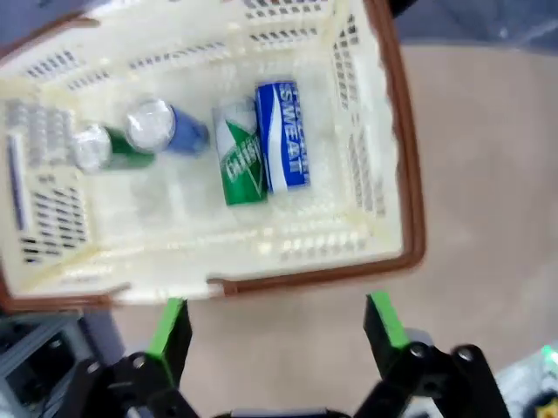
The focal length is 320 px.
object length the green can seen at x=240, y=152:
0.12m
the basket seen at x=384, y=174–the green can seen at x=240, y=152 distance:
0.17m
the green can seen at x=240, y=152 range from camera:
0.35m
